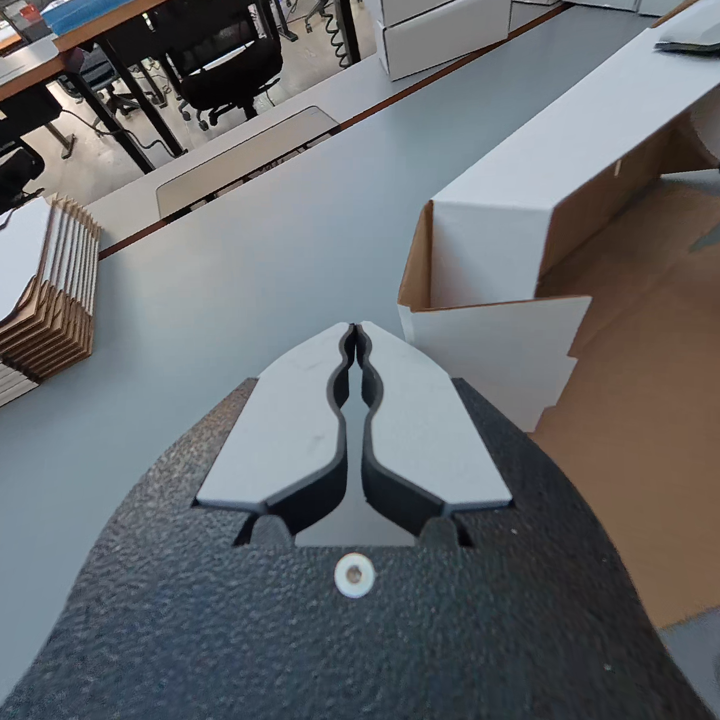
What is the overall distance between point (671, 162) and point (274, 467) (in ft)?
1.021

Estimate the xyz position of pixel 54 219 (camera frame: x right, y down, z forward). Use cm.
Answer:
(-33.9, -15.6, 35.4)

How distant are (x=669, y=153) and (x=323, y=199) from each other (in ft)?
0.887

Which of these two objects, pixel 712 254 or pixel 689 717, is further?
pixel 712 254

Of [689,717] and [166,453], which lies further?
[166,453]

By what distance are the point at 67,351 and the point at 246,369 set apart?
0.181 metres

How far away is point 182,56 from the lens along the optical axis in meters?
1.670

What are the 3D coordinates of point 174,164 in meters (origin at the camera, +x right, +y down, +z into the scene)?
(-0.278, -0.294, 0.477)

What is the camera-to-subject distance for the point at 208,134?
2.446 meters

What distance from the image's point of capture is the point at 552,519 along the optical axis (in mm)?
61

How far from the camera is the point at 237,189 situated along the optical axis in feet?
1.272

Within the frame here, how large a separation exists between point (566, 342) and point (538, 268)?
0.028 meters

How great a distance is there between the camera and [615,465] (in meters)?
0.156

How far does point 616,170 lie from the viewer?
0.190 meters

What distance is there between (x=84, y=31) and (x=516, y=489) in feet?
5.630

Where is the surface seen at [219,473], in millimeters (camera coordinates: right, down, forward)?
(-29, 24, 68)

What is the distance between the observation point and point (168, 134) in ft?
5.101

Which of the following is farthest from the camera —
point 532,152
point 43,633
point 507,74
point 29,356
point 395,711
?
point 507,74

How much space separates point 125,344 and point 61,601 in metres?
0.189

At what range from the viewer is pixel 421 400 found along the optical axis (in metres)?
0.087

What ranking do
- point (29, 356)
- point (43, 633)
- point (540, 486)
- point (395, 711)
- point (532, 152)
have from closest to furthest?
1. point (395, 711)
2. point (540, 486)
3. point (532, 152)
4. point (43, 633)
5. point (29, 356)

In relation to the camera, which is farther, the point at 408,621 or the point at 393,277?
the point at 393,277

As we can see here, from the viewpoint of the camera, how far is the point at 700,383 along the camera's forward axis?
0.164 metres
